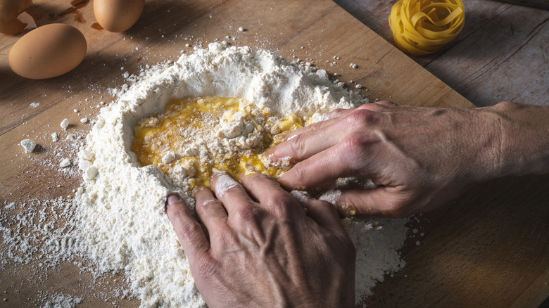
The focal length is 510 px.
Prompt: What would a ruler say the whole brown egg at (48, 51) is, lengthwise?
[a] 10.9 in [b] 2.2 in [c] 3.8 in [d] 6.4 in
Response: b

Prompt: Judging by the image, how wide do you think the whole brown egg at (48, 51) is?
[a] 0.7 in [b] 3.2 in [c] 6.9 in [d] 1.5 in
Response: d

